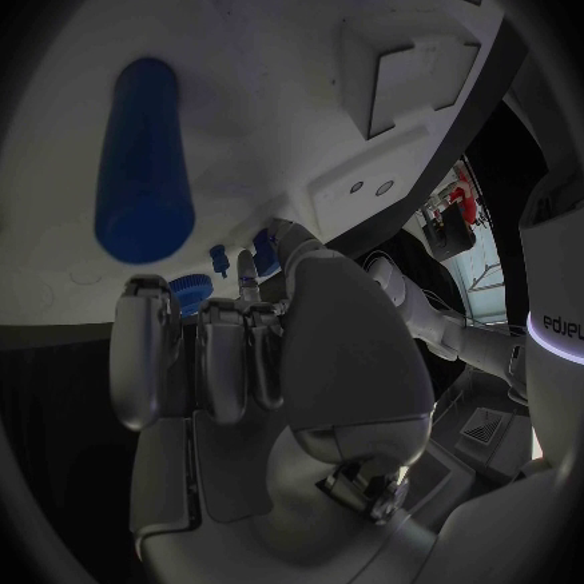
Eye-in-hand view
The vector from the surface at 222,234 to the surface at 361,219 has a length of 20.5 centimetres.
In the depth comparison of the surface at 265,118 and the surface at 222,234, the closer one is the surface at 265,118.
A string stretched from the surface at 225,195 to the surface at 193,261 would measure 6.9 centimetres.
